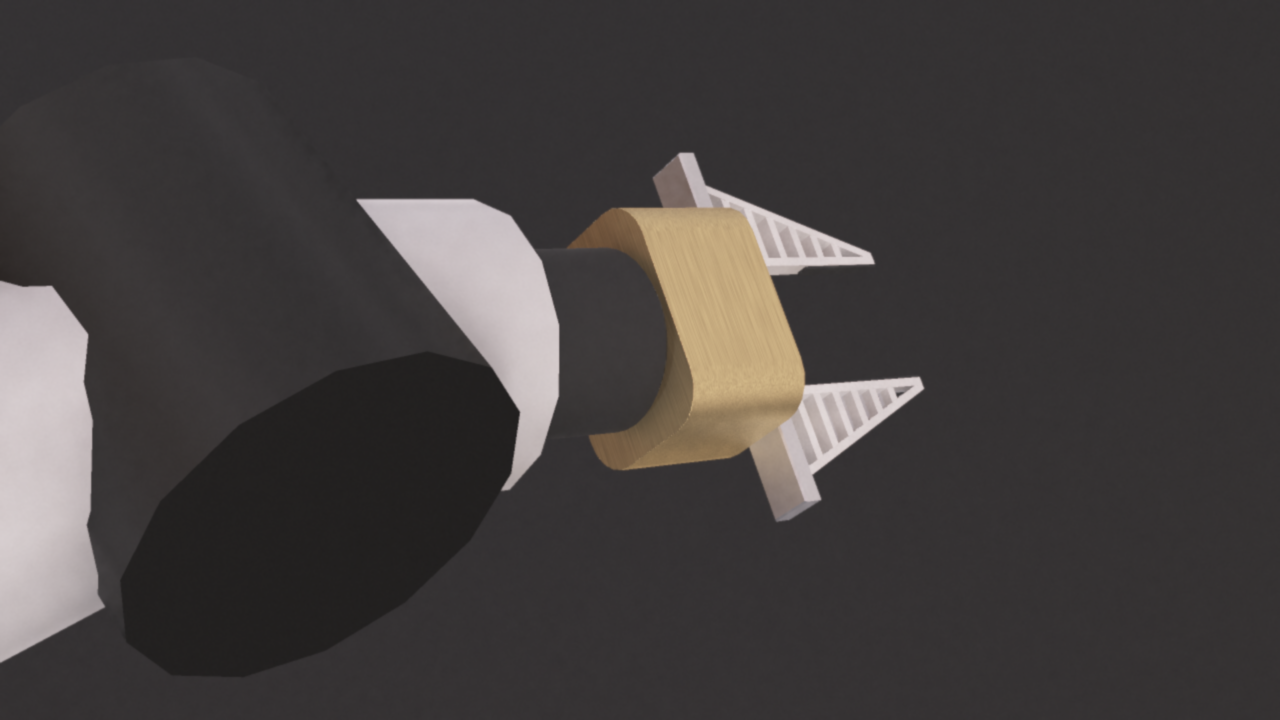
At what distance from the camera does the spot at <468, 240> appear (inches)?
approximately 17.6 inches
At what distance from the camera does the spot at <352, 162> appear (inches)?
approximately 69.7 inches
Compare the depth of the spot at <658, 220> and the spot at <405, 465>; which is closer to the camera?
the spot at <405, 465>
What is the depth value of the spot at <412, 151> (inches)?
approximately 69.9 inches
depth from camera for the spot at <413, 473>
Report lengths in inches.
approximately 16.3 inches
